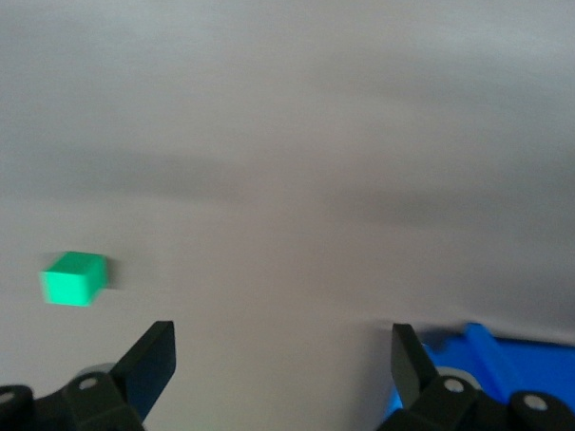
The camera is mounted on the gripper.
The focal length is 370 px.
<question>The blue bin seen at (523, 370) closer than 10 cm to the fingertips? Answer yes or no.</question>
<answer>no</answer>
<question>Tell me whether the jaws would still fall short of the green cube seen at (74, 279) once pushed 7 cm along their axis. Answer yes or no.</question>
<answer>yes</answer>
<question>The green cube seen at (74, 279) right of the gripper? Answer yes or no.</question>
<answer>no</answer>
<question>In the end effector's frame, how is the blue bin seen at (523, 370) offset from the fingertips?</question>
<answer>21.4 cm to the right, 10.8 cm down and 17.2 cm forward</answer>
